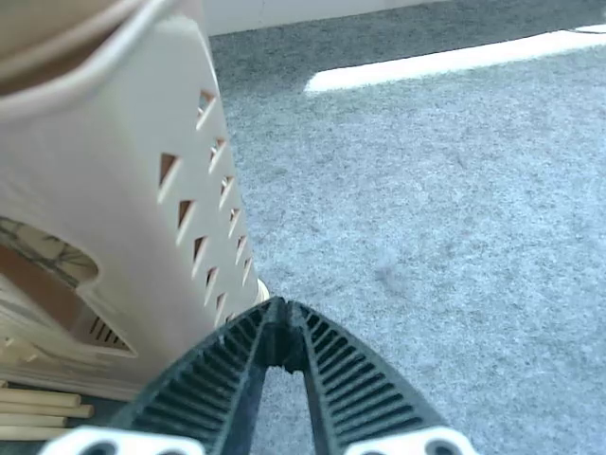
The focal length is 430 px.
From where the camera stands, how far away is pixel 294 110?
0.325 meters

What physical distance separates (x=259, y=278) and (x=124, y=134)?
15.4 cm

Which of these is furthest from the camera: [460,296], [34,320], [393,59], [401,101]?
[393,59]

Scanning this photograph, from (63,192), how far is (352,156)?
0.735 ft

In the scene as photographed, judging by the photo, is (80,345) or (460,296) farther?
(460,296)

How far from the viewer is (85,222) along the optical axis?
0.087 m

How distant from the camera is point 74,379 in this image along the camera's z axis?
185mm

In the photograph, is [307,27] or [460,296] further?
[307,27]

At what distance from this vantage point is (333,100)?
1.088 feet

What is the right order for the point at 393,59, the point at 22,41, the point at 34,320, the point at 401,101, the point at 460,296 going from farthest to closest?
the point at 393,59 → the point at 401,101 → the point at 460,296 → the point at 34,320 → the point at 22,41

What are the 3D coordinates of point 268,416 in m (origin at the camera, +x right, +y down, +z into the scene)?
(-0.020, 0.080, 0.182)

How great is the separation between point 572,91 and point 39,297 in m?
0.366

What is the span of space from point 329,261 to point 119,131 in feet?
0.537

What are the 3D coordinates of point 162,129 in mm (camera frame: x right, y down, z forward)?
(-34, -22, 95)

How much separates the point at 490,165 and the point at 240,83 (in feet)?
0.668

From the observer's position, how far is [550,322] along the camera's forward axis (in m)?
0.205

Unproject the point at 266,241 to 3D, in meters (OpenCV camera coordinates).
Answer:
(-0.027, 0.008, 0.244)

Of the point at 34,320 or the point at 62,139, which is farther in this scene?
the point at 34,320

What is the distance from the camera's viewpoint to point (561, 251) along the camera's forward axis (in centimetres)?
23.2

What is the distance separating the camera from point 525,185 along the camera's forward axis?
0.265 metres

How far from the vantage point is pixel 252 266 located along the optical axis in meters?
0.190

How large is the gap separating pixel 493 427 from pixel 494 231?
108mm

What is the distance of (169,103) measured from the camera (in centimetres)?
9.6
